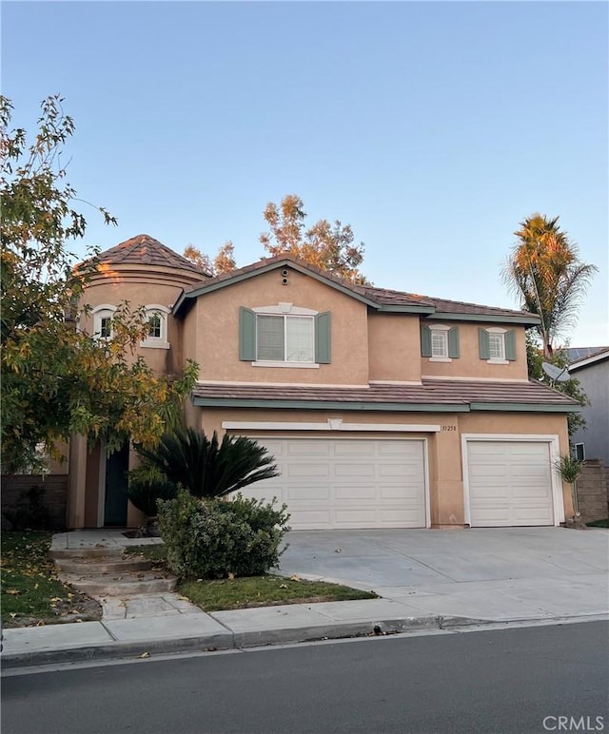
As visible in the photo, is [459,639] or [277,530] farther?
[277,530]

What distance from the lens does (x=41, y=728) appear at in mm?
5438

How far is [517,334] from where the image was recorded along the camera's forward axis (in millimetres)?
21984

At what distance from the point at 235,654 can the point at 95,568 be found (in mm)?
5182

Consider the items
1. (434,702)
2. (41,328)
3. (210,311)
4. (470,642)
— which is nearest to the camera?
(434,702)

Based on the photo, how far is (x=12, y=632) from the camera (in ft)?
28.0

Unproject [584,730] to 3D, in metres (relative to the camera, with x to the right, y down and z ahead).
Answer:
(1.92, 2.50, 5.13)

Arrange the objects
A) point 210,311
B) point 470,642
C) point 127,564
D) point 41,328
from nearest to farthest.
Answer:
point 470,642, point 41,328, point 127,564, point 210,311

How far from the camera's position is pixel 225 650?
26.8 feet

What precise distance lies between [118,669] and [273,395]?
1057cm

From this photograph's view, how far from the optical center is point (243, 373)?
1814 centimetres

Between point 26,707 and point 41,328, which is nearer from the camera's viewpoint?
point 26,707

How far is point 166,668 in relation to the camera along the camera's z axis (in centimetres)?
725

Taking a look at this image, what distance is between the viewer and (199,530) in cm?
1153

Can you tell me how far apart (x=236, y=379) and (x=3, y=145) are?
27.6 feet

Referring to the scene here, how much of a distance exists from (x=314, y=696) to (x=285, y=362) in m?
12.8

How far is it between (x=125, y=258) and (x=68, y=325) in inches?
350

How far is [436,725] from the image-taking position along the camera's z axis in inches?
208

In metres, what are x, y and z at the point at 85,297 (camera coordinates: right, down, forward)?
(-5.73, -1.83, 19.52)

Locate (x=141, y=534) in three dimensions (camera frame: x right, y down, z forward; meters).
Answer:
(-3.61, 3.72, 16.55)

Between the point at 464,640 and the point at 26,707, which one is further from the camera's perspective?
the point at 464,640

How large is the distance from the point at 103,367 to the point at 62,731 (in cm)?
611

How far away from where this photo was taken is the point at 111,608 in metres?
9.93
